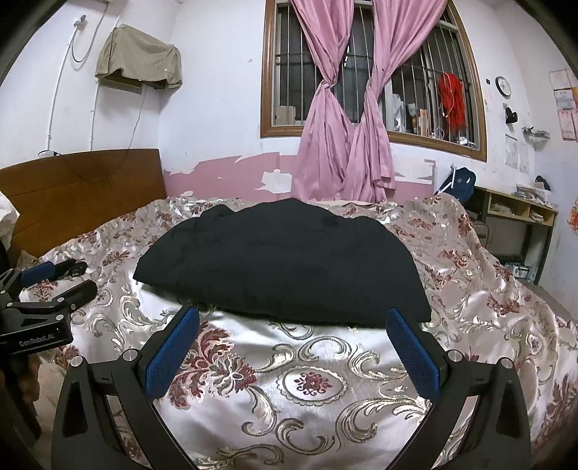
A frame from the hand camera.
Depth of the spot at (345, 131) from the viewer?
4.2 ft
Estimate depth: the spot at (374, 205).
4.1 ft
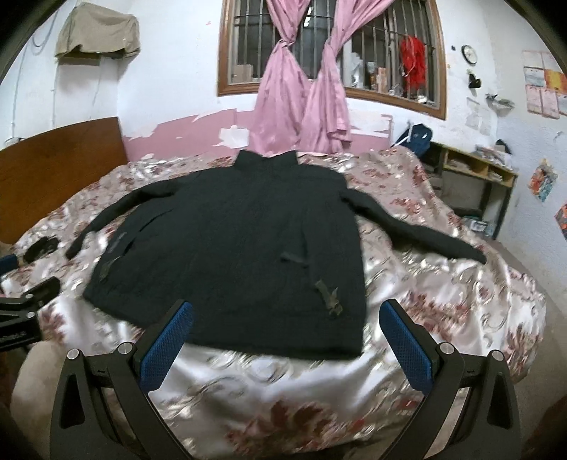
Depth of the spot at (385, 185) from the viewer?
3.2 ft
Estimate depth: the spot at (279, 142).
4.5 ft
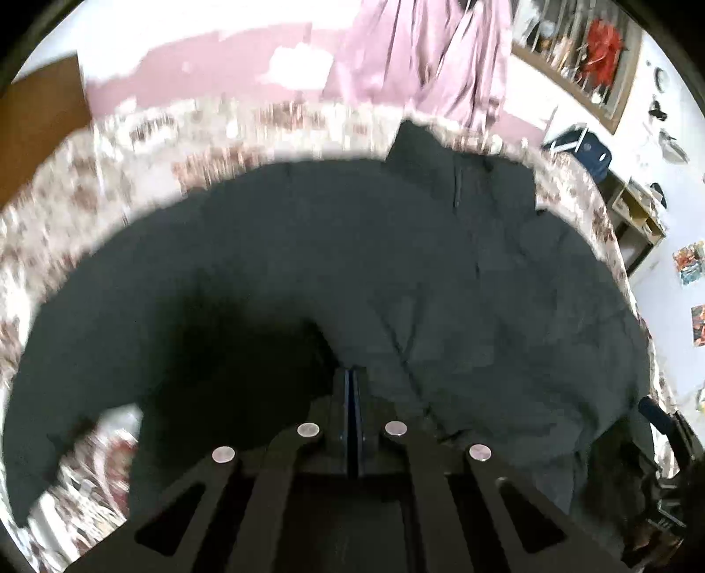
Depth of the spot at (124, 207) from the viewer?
0.7 ft
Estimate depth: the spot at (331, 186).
0.7 ft
